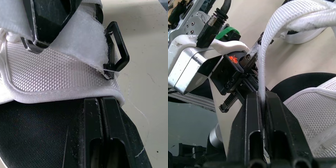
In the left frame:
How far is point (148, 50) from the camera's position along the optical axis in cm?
16.3

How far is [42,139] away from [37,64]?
0.168 feet

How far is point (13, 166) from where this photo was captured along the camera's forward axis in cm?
8.5

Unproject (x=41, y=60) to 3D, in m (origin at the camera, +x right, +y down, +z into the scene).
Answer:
(-0.031, -0.017, 0.103)

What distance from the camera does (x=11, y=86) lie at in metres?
0.097

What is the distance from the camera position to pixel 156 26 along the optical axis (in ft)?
0.616

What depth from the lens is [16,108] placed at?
4.25 inches

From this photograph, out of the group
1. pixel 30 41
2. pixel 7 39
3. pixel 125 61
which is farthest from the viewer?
pixel 7 39

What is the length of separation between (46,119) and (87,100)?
0.133 ft

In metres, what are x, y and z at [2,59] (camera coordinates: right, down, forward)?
(-0.064, -0.019, 0.111)

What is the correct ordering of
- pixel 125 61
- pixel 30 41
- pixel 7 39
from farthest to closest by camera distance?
1. pixel 7 39
2. pixel 125 61
3. pixel 30 41

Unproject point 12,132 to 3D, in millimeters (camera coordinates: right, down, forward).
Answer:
(-49, 33, 97)

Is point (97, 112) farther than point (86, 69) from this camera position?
No

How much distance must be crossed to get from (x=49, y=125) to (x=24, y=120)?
1.9 centimetres

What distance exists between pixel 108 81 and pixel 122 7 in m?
0.179

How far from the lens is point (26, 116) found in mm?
102

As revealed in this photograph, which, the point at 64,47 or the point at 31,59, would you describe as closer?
the point at 64,47

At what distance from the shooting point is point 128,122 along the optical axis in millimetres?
68

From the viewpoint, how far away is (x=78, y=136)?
0.059m

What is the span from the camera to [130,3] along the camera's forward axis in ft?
0.738

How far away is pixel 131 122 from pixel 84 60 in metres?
0.041

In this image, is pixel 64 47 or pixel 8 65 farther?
pixel 8 65

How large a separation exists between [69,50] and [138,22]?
168 mm
